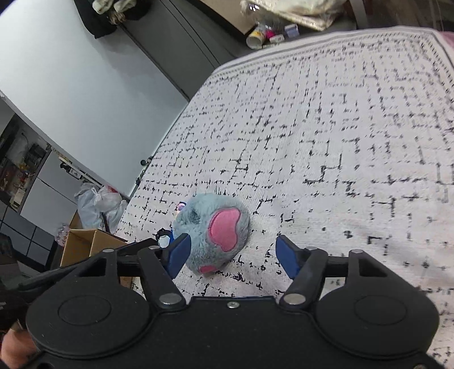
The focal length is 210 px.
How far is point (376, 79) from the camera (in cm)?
25.3
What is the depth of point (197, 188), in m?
0.352
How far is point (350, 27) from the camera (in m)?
0.452
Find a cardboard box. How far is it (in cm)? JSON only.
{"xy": [84, 243], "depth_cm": 38.4}
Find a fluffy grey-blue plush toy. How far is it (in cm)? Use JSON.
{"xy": [215, 220], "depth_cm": 22.2}
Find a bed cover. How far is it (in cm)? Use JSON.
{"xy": [330, 133], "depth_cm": 25.7}
